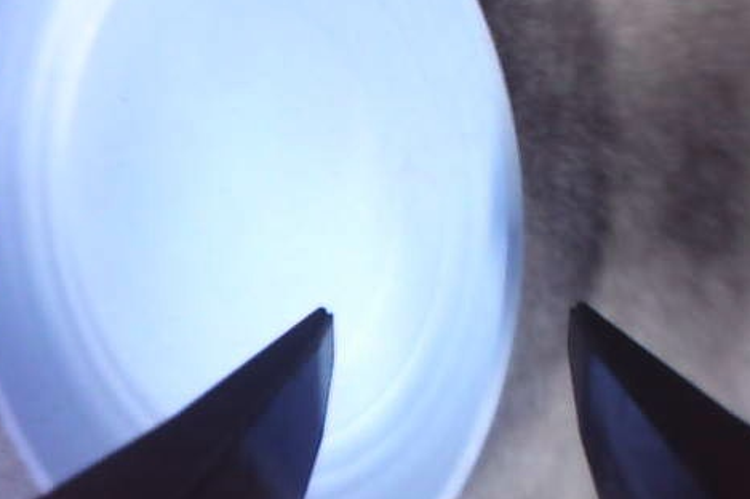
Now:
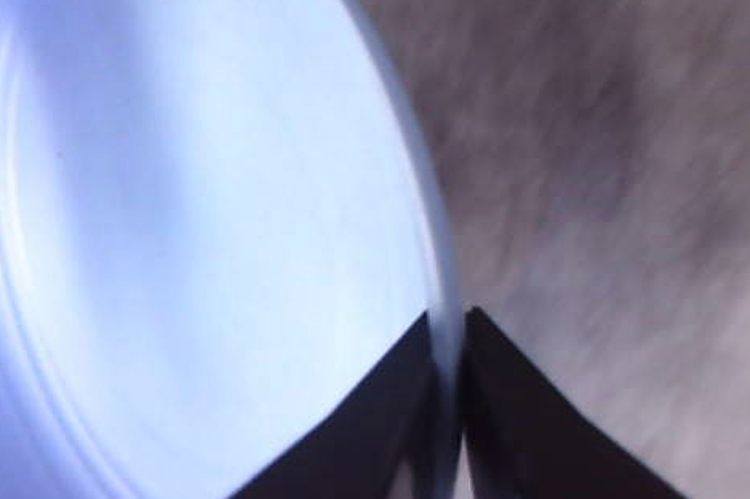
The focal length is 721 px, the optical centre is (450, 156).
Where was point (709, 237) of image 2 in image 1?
[595, 264]
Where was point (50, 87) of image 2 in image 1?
out of view
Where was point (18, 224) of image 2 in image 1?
out of view
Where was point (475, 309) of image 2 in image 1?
on the gripper
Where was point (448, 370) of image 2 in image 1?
on the gripper
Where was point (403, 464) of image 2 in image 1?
on the gripper
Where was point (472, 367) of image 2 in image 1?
on the gripper
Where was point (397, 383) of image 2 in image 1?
on the gripper
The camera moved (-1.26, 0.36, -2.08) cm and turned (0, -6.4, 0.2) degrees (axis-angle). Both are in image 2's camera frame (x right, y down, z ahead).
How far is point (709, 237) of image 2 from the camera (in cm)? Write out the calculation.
In image 1: (595, 264)
Lens distortion: small
Without the rotation = (595, 264) rotated by (0, 6.4, -0.2) degrees = (681, 267)
Disparity in y = 267 − 237 = 30 px
Pixels from centre = 267 − 156 = 111 px
Depth = (focal length × move down − pixels from centre × move ahead) ÷ disparity = (721 × 0.36 − 111 × (-2.08)) ÷ 30 = (259.56 − (-230.88)) ÷ 30 = 490.44 ÷ 30 = 16.3 cm
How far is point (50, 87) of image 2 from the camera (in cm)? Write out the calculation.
In image 1: out of view, so can't triangulate
Depth ≈ 19.5 cm
